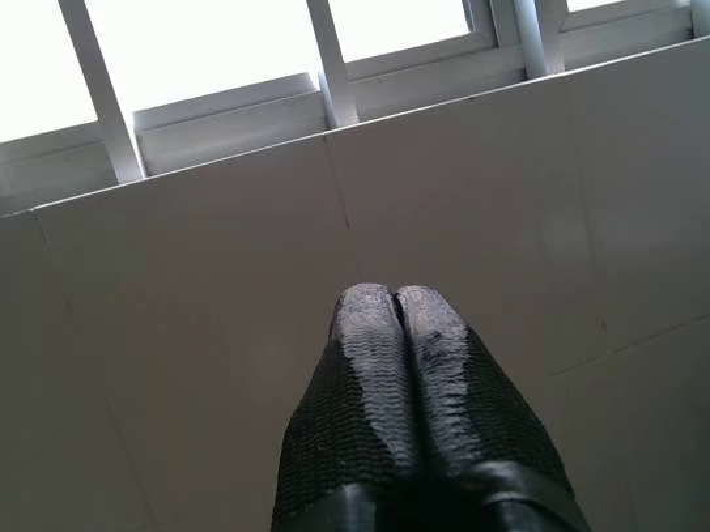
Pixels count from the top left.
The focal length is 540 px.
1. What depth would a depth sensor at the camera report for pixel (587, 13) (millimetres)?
480
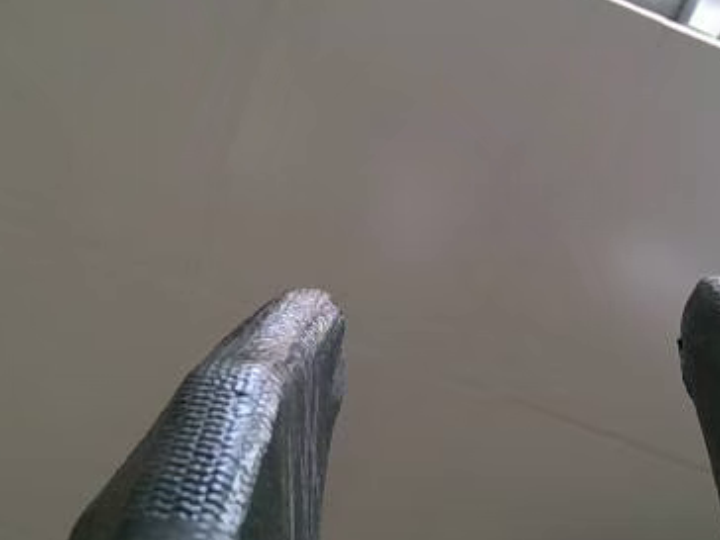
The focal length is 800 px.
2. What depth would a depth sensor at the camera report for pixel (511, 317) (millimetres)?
454
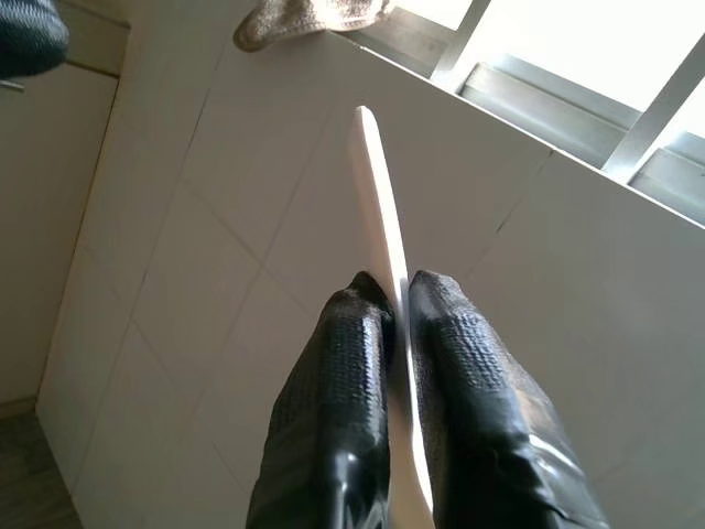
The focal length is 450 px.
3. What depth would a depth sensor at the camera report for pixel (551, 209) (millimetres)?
292
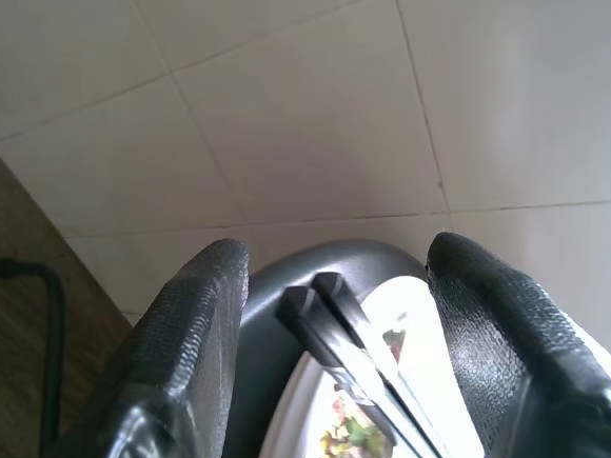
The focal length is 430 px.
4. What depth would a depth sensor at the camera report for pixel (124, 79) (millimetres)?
459
